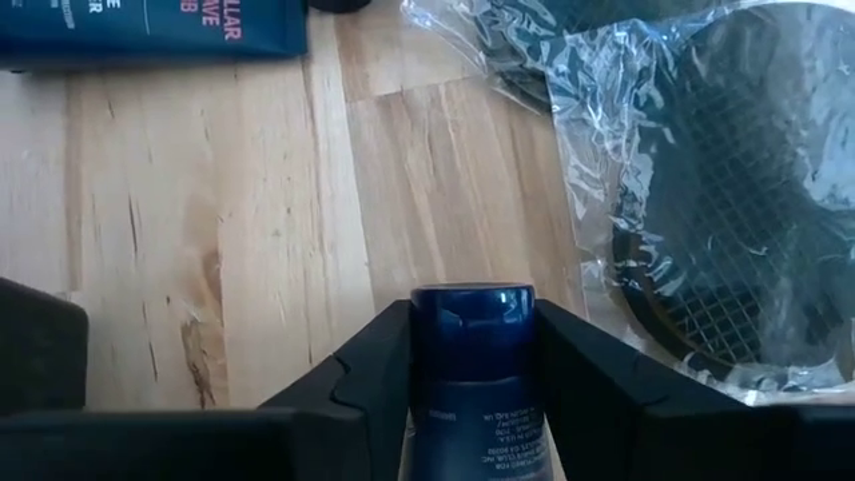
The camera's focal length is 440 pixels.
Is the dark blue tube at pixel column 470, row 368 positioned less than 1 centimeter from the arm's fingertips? no
